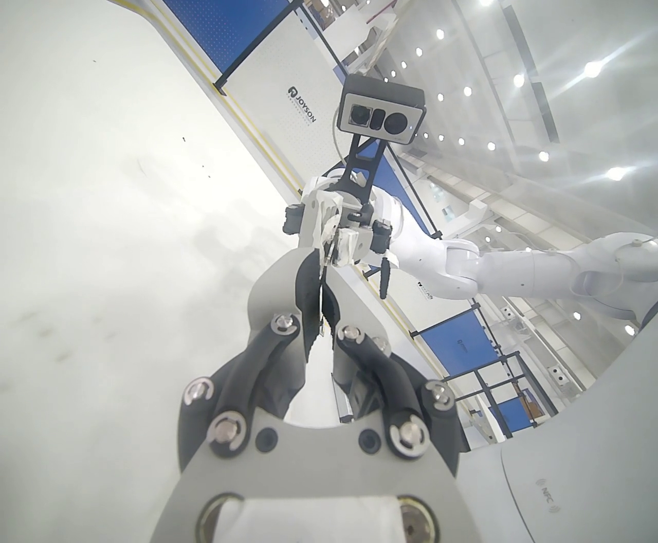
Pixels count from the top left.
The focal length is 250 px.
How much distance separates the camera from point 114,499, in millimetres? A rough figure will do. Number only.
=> 121
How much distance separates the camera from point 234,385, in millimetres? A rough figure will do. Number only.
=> 69
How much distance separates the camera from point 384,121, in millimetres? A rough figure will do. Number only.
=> 195
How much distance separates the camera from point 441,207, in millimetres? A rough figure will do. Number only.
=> 5823
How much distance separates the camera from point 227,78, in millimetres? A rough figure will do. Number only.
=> 2505
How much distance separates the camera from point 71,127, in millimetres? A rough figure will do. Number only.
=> 207
